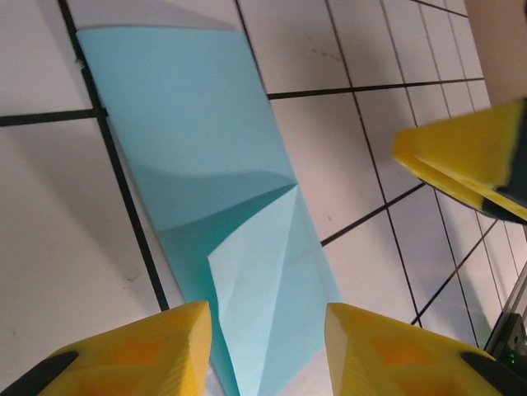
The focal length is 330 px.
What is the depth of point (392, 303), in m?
0.257
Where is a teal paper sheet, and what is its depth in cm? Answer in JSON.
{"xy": [182, 92], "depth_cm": 16.5}
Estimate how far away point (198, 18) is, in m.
0.179
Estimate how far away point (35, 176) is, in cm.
12.0
